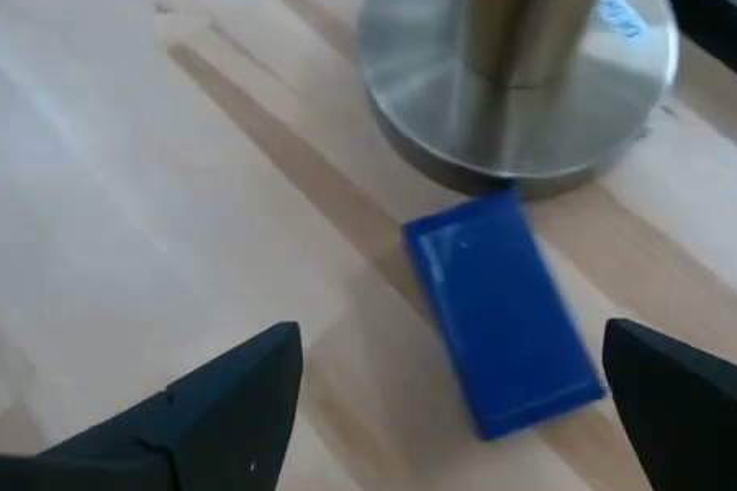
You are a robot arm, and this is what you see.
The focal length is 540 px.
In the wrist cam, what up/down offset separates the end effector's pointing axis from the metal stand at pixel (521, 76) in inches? Jog 1.9in up.
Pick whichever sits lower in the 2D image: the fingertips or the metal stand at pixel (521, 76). In the 2D image, the fingertips appear lower than the metal stand at pixel (521, 76).
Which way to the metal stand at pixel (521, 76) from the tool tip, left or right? Right, that's it.
